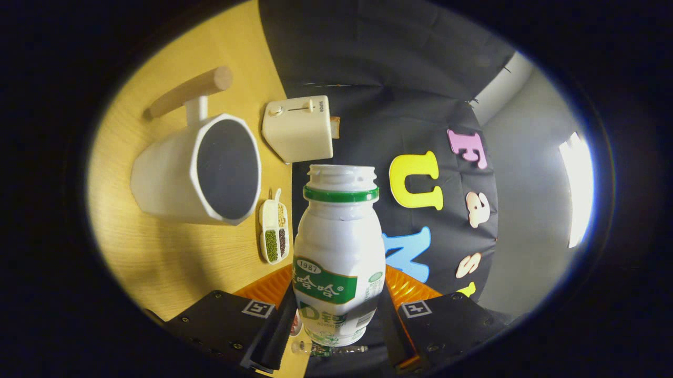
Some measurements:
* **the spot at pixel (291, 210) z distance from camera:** 726 mm
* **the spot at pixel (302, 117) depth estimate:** 422 mm
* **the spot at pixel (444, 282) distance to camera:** 743 mm
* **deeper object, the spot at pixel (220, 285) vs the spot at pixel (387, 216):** The spot at pixel (387, 216)
